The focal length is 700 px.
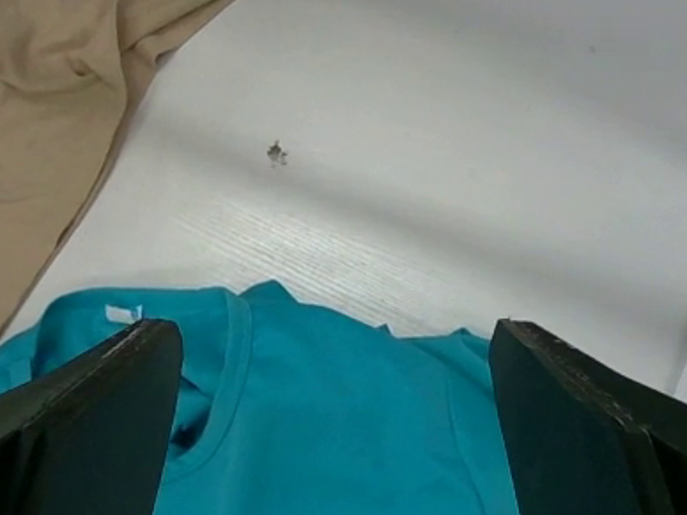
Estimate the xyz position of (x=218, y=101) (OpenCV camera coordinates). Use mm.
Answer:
(-96, -120, 531)

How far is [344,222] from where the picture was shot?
1.601 feet

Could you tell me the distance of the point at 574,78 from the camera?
500 millimetres

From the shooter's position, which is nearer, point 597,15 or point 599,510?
point 599,510

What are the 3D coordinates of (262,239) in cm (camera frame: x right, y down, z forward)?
(-5.7, -1.3, 49.1)

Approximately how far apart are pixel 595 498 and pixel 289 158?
43.5 centimetres

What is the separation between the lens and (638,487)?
79 millimetres

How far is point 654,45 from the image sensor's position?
0.501 metres

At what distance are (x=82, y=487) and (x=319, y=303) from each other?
375mm

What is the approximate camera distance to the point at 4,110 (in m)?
0.544

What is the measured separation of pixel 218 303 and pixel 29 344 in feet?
0.457

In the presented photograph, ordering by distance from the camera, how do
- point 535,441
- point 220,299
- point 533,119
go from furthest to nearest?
point 533,119 → point 220,299 → point 535,441

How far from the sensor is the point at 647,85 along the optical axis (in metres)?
0.491

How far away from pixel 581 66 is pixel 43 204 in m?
0.410

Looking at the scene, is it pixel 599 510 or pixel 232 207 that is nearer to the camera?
pixel 599 510

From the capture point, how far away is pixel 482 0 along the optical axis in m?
0.530

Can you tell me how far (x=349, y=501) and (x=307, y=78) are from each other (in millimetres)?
308

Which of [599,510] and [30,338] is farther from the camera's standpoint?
[30,338]

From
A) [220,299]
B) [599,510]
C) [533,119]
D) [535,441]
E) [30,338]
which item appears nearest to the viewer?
[599,510]

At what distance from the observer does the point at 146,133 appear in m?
0.530

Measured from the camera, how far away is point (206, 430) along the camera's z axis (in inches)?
15.56

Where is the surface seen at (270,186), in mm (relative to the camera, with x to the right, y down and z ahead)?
(-53, -51, 503)

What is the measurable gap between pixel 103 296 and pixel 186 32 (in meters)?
0.223
